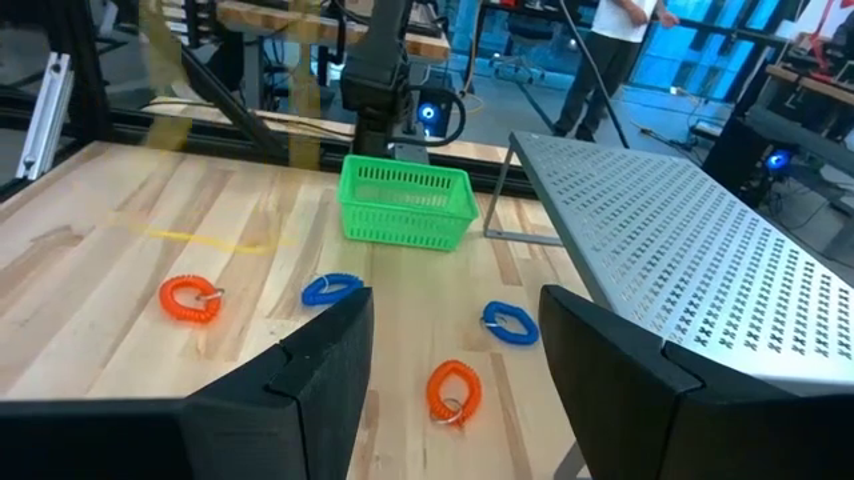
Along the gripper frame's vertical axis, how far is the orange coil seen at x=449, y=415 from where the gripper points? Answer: down 18.2 centimeters
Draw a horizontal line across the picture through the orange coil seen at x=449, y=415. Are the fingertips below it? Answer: no
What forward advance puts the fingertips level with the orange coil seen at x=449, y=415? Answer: 16.0 centimeters
